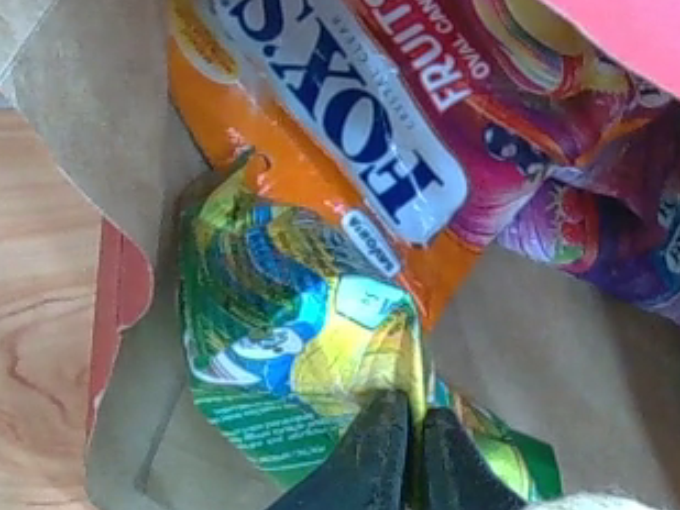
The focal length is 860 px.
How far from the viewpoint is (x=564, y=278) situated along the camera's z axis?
31.5 centimetres

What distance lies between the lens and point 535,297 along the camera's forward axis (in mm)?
306

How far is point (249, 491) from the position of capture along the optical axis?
0.231m

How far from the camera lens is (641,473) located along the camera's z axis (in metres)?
0.302

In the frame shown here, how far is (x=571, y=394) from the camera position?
0.981 ft

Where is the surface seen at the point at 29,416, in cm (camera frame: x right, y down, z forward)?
(-7.7, 4.1, 22.0)

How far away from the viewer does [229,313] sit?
151mm

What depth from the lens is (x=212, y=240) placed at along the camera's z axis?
15.7 cm

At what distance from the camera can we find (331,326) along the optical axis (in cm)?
14.7

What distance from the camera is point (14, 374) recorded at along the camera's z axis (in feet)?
0.727
